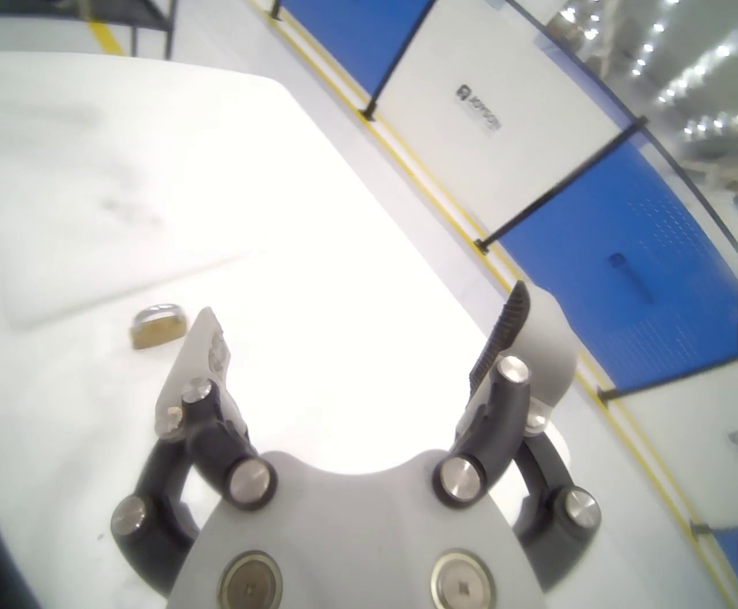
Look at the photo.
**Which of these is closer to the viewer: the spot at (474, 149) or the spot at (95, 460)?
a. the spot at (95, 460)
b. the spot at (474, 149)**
a

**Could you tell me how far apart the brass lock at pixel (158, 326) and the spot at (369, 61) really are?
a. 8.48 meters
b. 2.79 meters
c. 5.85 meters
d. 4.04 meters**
b

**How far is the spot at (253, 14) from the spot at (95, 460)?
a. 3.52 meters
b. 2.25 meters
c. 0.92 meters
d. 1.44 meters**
a

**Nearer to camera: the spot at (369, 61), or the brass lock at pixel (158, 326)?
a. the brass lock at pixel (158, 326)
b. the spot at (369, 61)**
a

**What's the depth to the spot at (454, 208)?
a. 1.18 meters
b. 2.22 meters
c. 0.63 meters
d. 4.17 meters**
b

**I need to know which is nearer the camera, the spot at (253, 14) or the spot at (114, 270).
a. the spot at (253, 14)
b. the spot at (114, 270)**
b

